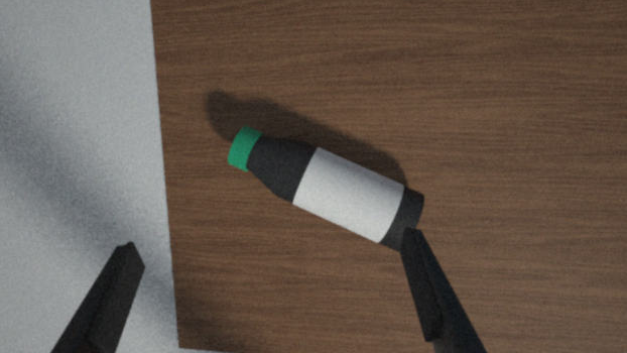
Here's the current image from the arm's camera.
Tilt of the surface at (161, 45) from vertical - 90°
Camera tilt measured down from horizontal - 76°
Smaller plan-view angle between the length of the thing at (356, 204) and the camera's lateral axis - 23°
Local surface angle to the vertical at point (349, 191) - 70°
